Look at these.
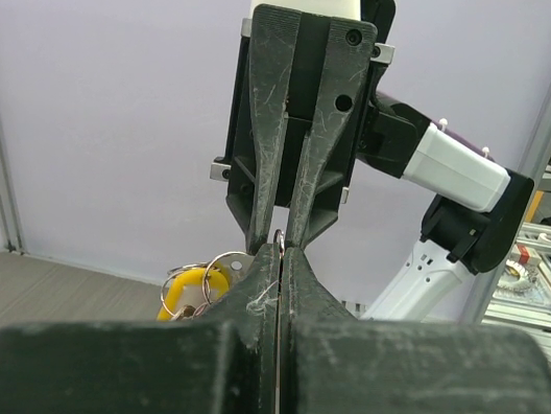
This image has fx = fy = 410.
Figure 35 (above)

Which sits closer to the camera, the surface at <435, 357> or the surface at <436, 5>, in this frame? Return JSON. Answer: {"result": "surface at <435, 357>"}
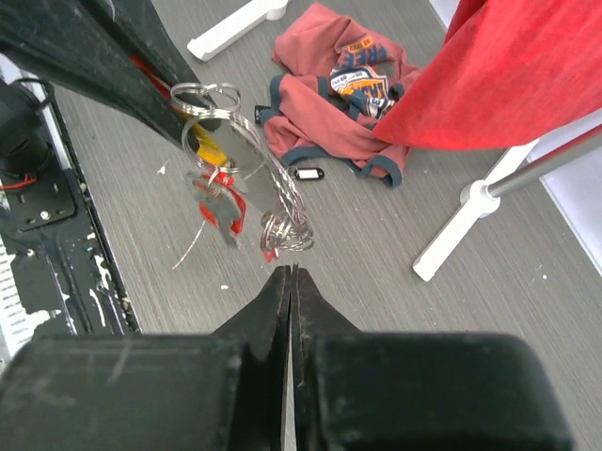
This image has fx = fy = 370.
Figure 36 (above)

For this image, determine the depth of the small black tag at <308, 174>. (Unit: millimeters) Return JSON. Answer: {"result_mm": 561}
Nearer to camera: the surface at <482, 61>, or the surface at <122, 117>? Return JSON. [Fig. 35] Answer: {"result": "surface at <482, 61>"}
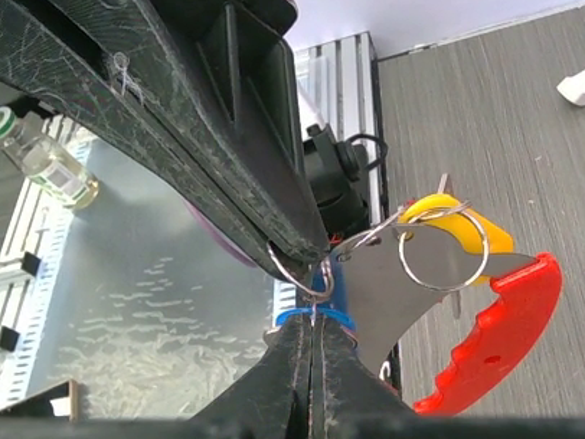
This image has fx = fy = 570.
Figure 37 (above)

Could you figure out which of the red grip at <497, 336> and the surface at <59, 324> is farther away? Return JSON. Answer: {"result": "surface at <59, 324>"}
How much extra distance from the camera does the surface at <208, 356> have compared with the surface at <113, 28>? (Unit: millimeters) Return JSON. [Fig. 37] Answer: {"result_mm": 492}
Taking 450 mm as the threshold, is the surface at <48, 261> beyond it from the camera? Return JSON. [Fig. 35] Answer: {"result": true}
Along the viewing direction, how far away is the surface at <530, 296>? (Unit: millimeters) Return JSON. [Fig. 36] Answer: {"result_mm": 585}
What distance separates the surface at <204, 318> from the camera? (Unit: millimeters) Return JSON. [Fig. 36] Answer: {"result_mm": 476}
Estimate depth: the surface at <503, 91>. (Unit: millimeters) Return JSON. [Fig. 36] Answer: {"result_mm": 388}
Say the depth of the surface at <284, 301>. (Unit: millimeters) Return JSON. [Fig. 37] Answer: {"result_mm": 628}
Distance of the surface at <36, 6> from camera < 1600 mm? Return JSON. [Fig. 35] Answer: {"result": true}
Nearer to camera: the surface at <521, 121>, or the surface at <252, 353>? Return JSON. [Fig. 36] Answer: {"result": "surface at <252, 353>"}
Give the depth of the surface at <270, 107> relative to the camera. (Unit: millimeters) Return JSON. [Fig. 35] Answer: {"result_mm": 182}
